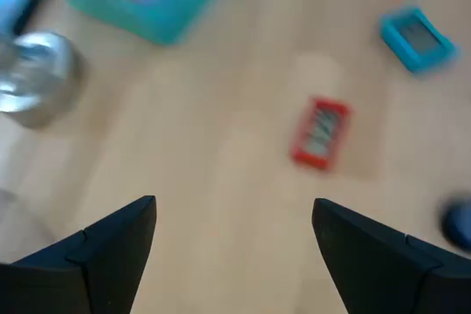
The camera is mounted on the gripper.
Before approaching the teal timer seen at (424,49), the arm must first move 18.7 cm right and 6.3 cm up.
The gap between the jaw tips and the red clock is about 17.9 cm.
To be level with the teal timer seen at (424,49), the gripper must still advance 17.7 cm.
